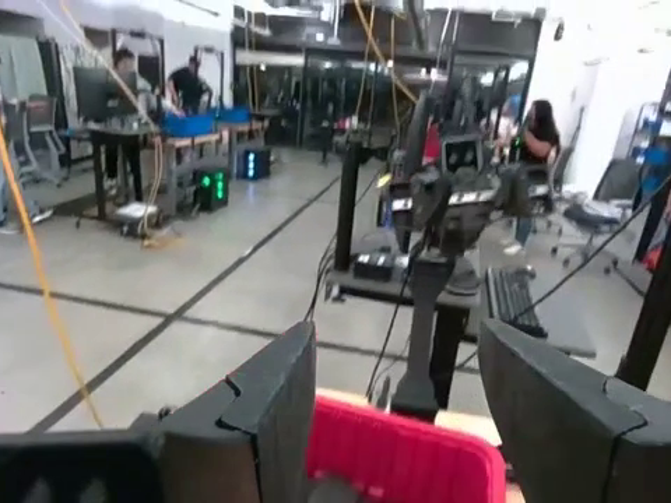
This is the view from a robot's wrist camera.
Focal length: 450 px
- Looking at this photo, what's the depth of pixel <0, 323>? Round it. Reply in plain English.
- Pixel <0, 323> sits about 2.8 metres away.
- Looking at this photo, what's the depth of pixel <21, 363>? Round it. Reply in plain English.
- Pixel <21, 363> sits about 2.5 metres away.
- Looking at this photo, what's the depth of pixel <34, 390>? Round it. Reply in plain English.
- Pixel <34, 390> sits about 2.3 metres away.
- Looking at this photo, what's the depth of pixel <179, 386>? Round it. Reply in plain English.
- Pixel <179, 386> sits about 2.4 metres away.
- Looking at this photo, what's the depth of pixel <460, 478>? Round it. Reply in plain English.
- Pixel <460, 478> sits about 0.7 metres away.
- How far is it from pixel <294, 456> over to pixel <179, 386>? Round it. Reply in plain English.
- It comes to 2.5 metres.
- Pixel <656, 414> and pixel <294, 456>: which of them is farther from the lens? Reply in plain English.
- Probably pixel <294, 456>.
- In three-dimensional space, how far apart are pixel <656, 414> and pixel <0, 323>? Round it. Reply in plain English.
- Close to 3.5 metres.
